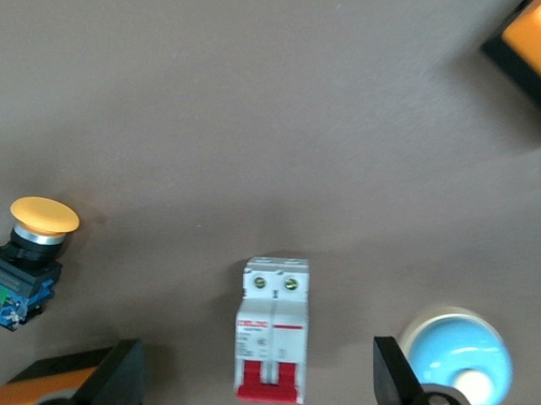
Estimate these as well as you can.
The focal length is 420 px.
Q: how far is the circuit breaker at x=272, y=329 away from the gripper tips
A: 4.9 cm.
